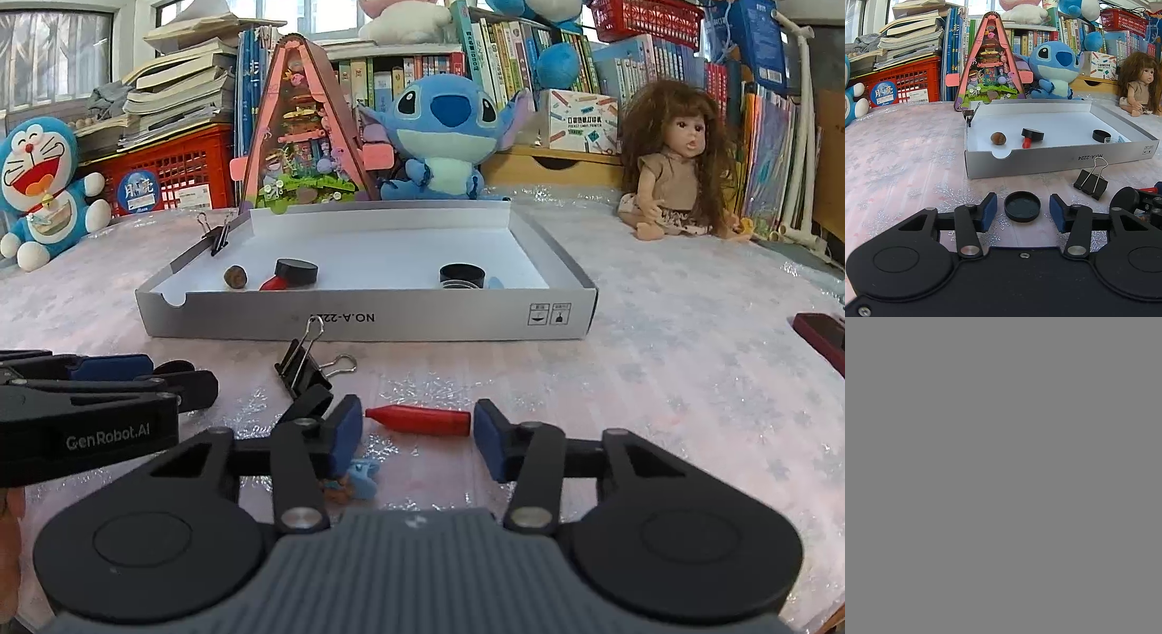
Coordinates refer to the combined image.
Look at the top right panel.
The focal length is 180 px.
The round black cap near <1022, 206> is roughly 3.4 cm across.
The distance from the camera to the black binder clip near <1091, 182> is 18.7 cm.
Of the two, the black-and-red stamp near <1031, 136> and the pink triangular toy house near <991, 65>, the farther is the pink triangular toy house.
